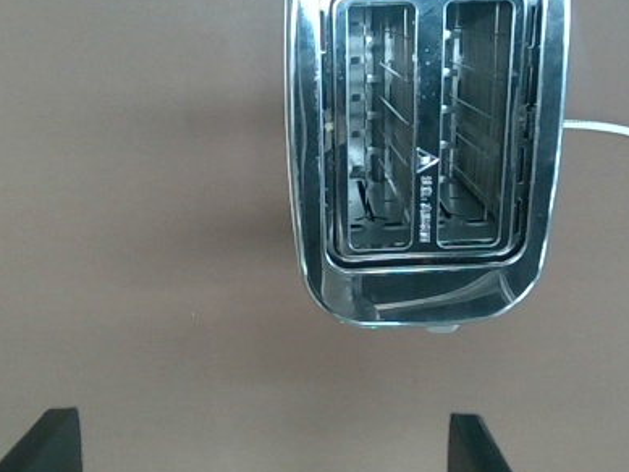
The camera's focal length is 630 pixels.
Input: What's the 3D distance the chrome-topped toaster at (430,99) to pixel (508,391) (mm)? A rough figure will do.
Output: 387
Input: I'd like the distance from the camera to the chrome-topped toaster at (430,99). Report lengths in mm. A rough figure will do.
Output: 341
Input: Estimate depth: pixel (319,31). Report lengths in mm. A rough figure will do.
Output: 326
Input: Pixel (13,173) or pixel (487,144), farther from camera?
Output: pixel (13,173)
Input: From the camera, how far is pixel (88,469) (mm)? A rough figure will do.
Output: 640
Input: Find the depth of pixel (508,391). Report lengths in mm. A rough figure will do.
Output: 626
Input: How far off is pixel (285,39) from pixel (319,31) (mm)? A rough figure will do.
Output: 22
Input: What's the z-distance of pixel (285,39) from the camera (mm)? A rough figure will do.
Output: 338
